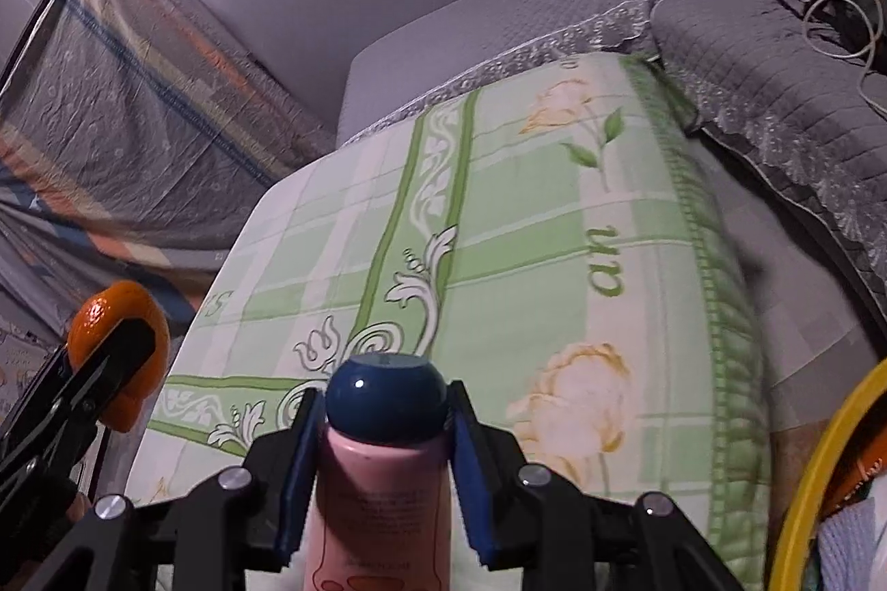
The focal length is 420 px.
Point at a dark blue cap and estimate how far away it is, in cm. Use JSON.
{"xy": [380, 398], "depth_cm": 10.0}
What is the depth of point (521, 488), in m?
0.075
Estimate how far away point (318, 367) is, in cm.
40.9
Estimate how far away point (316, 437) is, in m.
0.106
